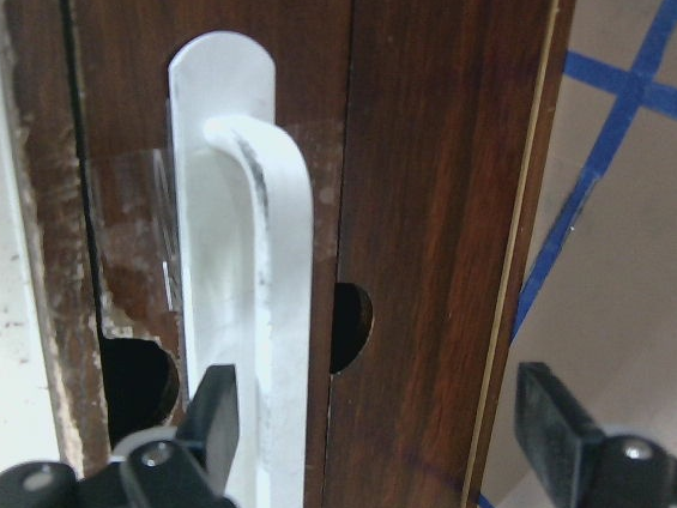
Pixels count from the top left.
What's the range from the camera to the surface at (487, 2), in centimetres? Approx. 19.7 centimetres
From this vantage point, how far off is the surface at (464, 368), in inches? Approx. 10.5 inches
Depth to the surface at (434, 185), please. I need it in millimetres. Approx. 212 millimetres
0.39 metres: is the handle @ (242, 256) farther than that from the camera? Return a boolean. False
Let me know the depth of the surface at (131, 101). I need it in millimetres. Approx. 135 millimetres
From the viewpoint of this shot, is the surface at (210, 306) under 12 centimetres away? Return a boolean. False
